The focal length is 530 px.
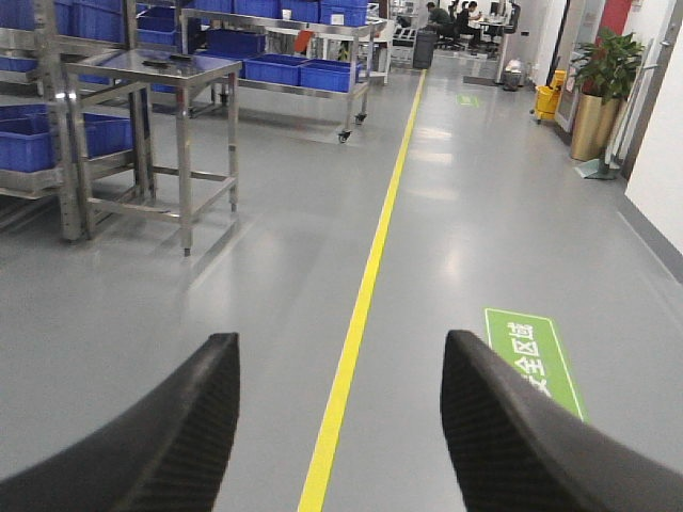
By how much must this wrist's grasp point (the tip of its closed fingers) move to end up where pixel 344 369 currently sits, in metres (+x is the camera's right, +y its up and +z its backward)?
(0.010, -0.402, -1.625)

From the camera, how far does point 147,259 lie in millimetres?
2292

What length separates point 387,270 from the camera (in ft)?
7.878

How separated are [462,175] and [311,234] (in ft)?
5.238

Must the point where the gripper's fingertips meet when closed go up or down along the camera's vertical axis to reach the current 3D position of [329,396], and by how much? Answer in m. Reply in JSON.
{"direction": "down", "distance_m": 0.454}

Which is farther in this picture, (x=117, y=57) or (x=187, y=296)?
(x=117, y=57)

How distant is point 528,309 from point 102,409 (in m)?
1.628

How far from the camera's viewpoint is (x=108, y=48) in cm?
251.5

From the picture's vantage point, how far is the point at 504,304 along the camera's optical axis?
2227 millimetres

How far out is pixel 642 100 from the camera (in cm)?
397.4

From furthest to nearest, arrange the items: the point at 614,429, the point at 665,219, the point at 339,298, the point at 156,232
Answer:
the point at 665,219, the point at 156,232, the point at 339,298, the point at 614,429

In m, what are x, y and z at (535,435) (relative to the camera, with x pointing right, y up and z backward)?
(0.028, -0.029, -0.077)

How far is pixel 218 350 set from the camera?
10.3cm

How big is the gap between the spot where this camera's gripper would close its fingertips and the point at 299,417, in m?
1.502

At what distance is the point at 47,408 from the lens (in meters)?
1.488

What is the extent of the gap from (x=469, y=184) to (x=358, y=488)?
267.3 cm

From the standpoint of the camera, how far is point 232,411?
0.111 m

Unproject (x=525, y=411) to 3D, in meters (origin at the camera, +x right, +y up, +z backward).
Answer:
(0.029, -0.028, -0.085)

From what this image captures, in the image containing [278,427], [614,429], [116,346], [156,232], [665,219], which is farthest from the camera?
[665,219]

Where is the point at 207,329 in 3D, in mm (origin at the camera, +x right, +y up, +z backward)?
(-475, -321, -1882)

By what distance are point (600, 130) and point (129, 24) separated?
3645 millimetres

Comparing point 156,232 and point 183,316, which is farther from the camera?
point 156,232

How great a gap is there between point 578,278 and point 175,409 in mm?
2699

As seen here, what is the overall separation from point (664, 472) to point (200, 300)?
2.075 metres

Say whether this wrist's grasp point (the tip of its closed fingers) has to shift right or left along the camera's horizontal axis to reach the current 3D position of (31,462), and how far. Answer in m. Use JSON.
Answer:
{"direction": "left", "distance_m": 0.769}

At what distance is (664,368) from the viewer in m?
1.930
